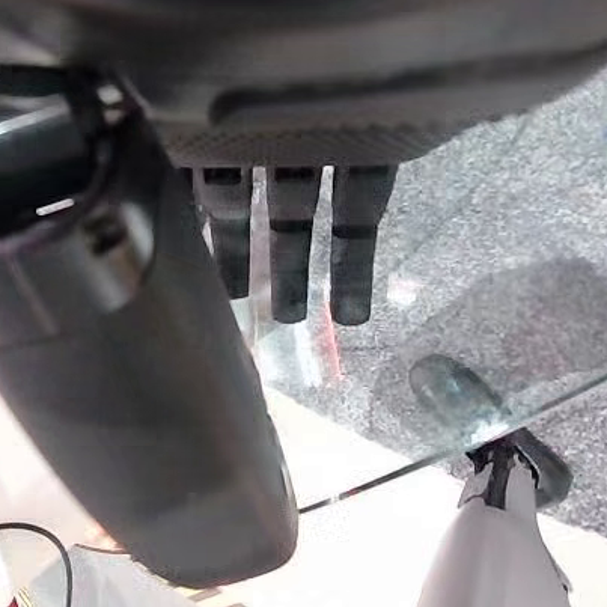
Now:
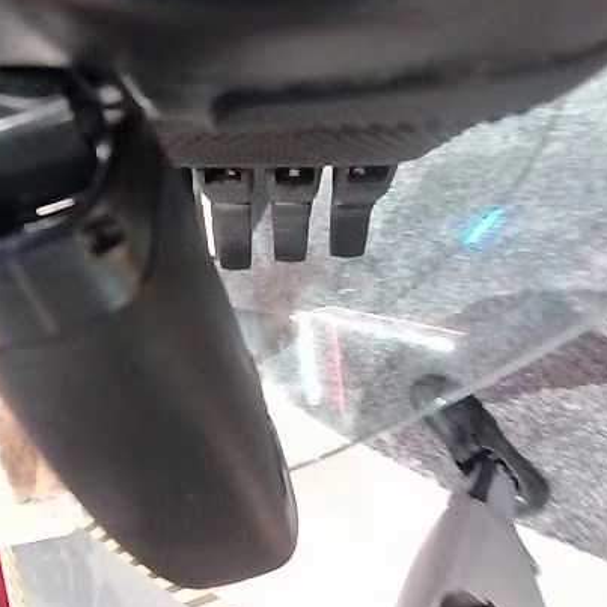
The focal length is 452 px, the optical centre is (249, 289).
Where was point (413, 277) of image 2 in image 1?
[407, 248]
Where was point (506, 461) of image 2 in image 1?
[522, 449]
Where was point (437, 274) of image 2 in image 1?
[433, 243]
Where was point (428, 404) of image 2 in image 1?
[430, 388]
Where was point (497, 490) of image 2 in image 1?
[517, 489]
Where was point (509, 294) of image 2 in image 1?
[517, 260]
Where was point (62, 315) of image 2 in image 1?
on the gripper
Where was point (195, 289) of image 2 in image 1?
on the gripper
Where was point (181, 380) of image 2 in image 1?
on the gripper
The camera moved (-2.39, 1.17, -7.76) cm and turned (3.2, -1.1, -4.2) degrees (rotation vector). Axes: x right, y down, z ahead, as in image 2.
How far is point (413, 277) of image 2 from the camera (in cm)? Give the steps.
Same point in image 1: (407, 248)
Lens distortion: small
Without the rotation = (407, 248) rotated by (-3.2, 1.1, 4.2) degrees = (418, 285)
Parallax in y = 285 - 277 = 8 px, too small to triangulate
Estimated depth ~ 63.1 cm
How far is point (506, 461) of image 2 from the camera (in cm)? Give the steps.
Same point in image 1: (522, 449)
Lens distortion: small
Without the rotation = (522, 449) rotated by (-3.2, 1.1, 4.2) degrees = (527, 501)
Parallax in y = 501 - 461 = 40 px
Pixels from centre = 501 - 289 = 212 px
Depth = (focal length * move down - pixels from centre * move ahead) / parallax = (452 * 1.17 - 212 * (-7.76)) / 40 = (528.84 - (-1645.12)) / 40 = 2173.96 / 40 = 54.3 cm
